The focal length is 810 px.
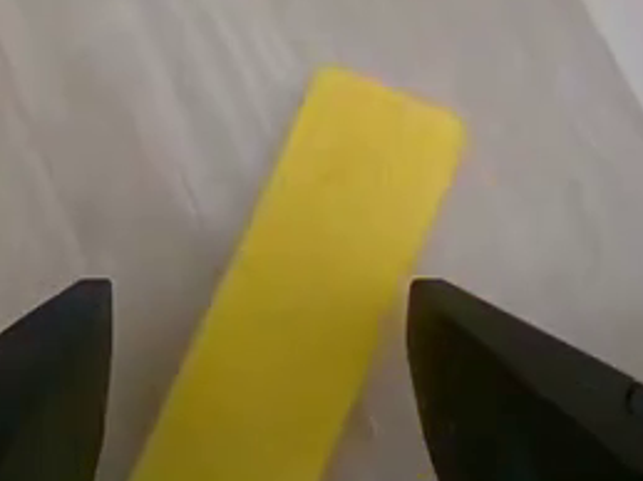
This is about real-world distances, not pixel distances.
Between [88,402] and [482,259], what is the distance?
0.07 m

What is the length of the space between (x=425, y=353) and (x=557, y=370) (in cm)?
2.2

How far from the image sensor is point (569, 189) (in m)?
0.14

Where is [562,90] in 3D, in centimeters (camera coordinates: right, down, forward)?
(3.9, -2.5, 13.8)

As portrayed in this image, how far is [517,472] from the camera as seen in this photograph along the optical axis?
8.3 centimetres

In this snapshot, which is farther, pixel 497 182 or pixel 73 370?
pixel 497 182

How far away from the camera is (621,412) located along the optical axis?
0.245 feet

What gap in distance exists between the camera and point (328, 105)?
122 millimetres

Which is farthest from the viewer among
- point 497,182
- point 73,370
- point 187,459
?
point 497,182

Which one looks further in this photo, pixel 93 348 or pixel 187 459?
pixel 187 459

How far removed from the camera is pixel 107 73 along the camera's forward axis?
13.4 centimetres

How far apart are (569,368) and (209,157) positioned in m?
0.07

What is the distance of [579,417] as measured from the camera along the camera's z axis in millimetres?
73

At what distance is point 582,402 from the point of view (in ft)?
0.25

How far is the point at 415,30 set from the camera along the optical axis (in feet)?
0.45

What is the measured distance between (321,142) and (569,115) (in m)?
0.04

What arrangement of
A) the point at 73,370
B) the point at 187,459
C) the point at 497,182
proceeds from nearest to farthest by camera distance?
the point at 73,370
the point at 187,459
the point at 497,182

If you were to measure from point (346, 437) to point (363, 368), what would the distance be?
0.02 metres

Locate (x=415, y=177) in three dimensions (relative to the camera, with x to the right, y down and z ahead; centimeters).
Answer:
(1.3, -0.9, 12.1)

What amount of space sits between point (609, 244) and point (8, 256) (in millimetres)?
98

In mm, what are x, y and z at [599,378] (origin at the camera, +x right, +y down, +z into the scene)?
(25, 13, 82)

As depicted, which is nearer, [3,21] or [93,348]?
[93,348]

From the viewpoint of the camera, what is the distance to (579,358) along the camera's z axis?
0.283 feet
